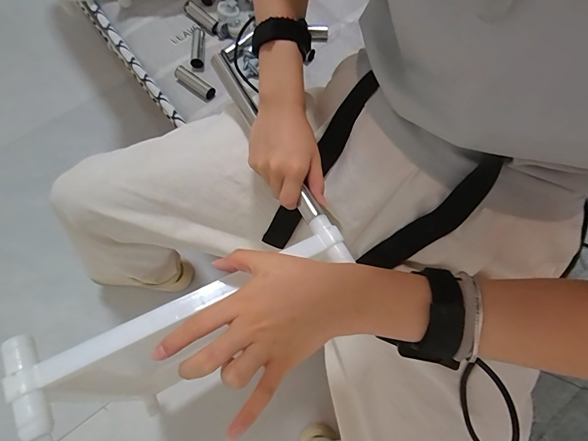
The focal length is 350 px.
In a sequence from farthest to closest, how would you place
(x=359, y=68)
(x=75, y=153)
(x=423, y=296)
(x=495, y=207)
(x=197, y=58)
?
1. (x=75, y=153)
2. (x=197, y=58)
3. (x=359, y=68)
4. (x=495, y=207)
5. (x=423, y=296)

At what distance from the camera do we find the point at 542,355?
232 millimetres

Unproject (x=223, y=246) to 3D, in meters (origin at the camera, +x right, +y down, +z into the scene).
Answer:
(-0.098, 0.037, 0.490)

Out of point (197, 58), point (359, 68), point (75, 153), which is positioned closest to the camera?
point (359, 68)

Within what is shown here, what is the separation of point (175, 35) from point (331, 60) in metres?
0.292

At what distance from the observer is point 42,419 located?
0.253 meters

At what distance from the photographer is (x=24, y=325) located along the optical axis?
87.7 centimetres

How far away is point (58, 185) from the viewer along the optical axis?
46.1 centimetres

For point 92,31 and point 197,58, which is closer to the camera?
point 197,58

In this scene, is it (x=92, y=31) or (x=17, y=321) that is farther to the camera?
(x=92, y=31)

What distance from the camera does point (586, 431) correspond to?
0.410 metres

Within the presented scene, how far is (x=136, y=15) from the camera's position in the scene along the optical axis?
65.1cm

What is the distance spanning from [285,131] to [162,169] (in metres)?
0.180

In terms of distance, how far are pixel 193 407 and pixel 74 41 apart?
1242 mm

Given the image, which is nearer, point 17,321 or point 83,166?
point 83,166

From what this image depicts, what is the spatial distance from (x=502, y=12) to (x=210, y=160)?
13.15 inches

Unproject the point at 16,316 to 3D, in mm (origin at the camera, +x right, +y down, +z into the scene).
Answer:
(-704, 243, 885)

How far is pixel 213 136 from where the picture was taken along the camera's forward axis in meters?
0.457

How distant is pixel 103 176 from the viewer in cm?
43.7

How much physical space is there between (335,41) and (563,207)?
46.7cm

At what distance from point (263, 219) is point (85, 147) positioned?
936mm

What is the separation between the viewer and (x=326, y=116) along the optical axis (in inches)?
16.15

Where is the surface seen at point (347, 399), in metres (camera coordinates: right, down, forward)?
(0.062, 0.208, 0.408)
